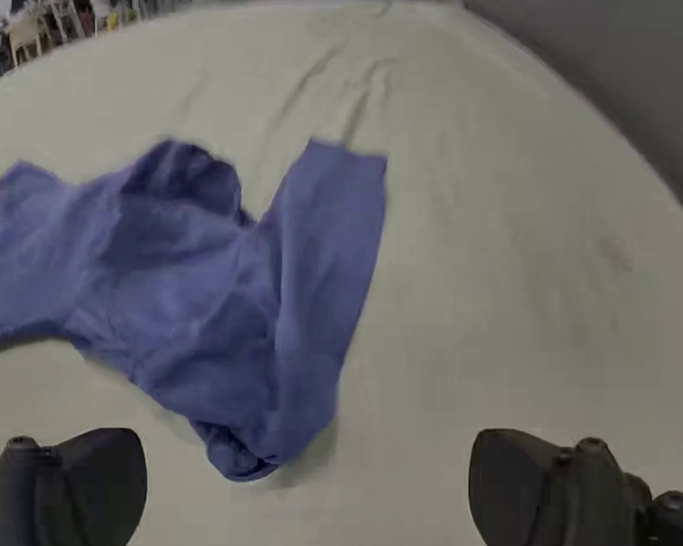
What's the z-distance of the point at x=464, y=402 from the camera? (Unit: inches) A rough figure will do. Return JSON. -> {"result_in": 8}
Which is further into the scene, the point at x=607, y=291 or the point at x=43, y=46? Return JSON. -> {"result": "point at x=43, y=46"}
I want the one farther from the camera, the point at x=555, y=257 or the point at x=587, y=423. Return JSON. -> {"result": "point at x=555, y=257"}
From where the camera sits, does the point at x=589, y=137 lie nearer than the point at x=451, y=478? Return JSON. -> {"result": false}
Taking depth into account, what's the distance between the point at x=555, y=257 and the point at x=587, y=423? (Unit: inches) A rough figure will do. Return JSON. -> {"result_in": 6}
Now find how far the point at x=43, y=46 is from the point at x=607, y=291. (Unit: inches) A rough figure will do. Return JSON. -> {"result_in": 251}
